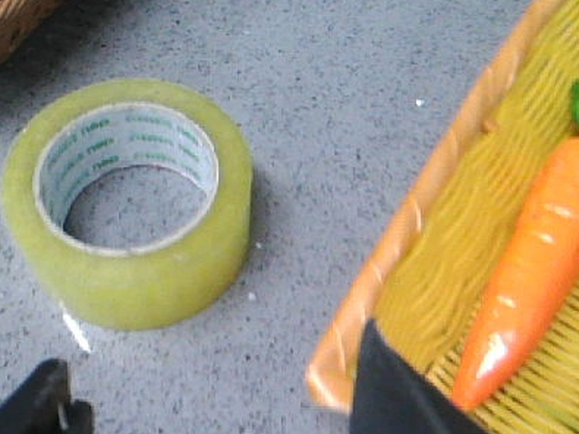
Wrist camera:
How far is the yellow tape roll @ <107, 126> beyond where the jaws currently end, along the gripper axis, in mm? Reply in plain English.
Projected onto the approach axis, the distance from the fingertips to the yellow tape roll @ <107, 126> comes to 240 mm.
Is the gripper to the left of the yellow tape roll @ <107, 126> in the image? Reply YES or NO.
NO
